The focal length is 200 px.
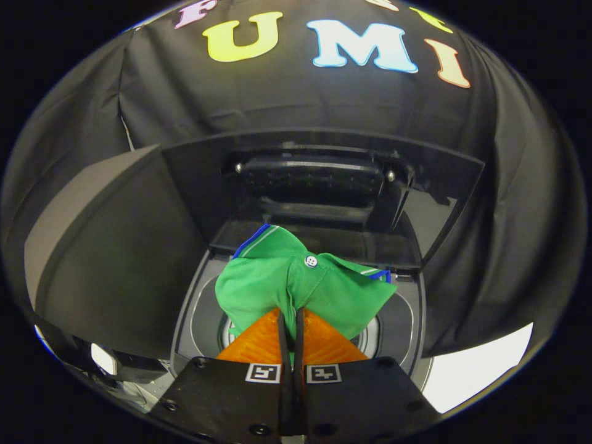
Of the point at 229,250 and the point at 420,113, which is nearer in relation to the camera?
the point at 229,250

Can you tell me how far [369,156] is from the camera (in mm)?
169

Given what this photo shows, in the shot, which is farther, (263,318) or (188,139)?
(188,139)

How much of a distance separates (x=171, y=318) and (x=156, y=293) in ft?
0.20

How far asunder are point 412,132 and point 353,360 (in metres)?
0.81

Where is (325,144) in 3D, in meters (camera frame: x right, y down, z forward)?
(0.026, -0.081, 0.169)

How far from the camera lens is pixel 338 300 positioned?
13.4 centimetres

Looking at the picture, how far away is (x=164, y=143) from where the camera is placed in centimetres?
72.5

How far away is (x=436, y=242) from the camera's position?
24.9cm

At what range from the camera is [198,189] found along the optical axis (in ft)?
0.83

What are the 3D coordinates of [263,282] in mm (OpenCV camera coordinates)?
(-25, 53, 148)

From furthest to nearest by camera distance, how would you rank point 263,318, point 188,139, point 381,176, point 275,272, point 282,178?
point 188,139, point 282,178, point 381,176, point 275,272, point 263,318

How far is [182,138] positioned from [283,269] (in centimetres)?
89.5

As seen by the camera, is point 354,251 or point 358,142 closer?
point 358,142

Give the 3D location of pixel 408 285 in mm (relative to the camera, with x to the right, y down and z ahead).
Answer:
(186, 118, 280)

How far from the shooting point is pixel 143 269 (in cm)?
21.5

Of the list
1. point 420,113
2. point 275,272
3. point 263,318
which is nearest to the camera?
point 263,318

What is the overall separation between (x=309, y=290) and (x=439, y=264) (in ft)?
3.32

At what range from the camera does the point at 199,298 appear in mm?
276

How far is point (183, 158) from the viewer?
206mm

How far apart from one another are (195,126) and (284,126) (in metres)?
0.39

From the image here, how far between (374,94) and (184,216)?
2.310ft

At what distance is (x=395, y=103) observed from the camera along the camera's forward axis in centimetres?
52.4
